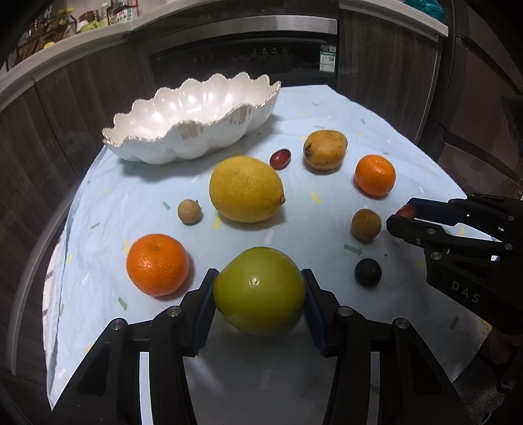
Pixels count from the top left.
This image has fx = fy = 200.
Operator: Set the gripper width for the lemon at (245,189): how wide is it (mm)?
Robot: 56 mm
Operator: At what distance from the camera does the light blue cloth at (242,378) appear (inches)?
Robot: 3.7 in
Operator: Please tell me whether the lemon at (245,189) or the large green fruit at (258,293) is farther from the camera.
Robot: The lemon
